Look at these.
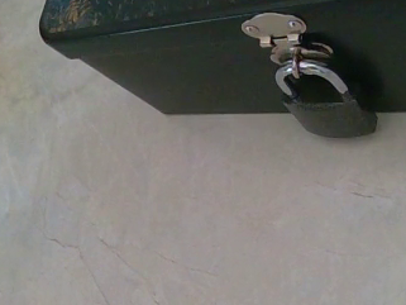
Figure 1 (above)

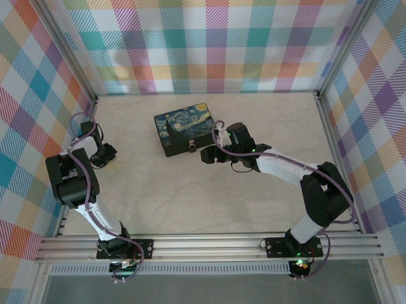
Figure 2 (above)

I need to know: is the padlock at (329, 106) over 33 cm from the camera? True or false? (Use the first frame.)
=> False.
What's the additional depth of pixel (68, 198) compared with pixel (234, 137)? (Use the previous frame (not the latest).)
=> ~5.8 cm.
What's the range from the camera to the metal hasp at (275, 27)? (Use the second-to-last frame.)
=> ~16.7 cm.
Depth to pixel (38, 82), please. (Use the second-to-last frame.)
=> ~38.1 cm.
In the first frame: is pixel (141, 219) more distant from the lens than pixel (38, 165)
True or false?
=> False.
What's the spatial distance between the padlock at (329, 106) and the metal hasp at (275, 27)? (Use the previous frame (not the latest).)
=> ~4.4 cm.
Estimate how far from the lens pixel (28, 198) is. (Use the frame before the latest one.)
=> ~34.2 cm.
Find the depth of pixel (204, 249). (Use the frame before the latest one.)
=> ~24.7 cm.
